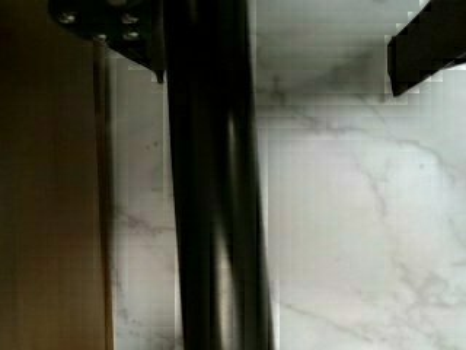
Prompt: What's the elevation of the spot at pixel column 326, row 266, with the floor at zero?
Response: around 0 centimeters

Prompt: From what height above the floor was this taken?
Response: around 19 centimeters

